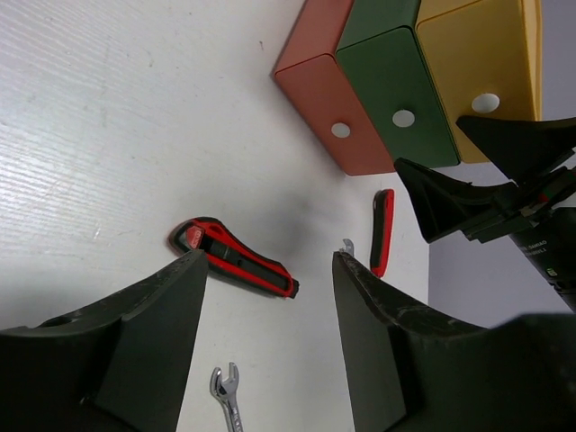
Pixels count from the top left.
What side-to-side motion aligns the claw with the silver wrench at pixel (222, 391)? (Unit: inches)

I'd say 1.8 inches to the left.

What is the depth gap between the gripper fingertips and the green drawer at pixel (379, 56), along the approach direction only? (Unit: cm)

22.3 centimetres in the pointing direction.

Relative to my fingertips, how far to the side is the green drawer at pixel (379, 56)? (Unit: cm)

8.9 centimetres to the right or so.

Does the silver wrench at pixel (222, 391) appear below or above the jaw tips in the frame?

In the frame, the silver wrench at pixel (222, 391) is below the jaw tips.

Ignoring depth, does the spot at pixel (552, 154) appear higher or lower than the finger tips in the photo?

In the photo, the spot at pixel (552, 154) appears higher than the finger tips.

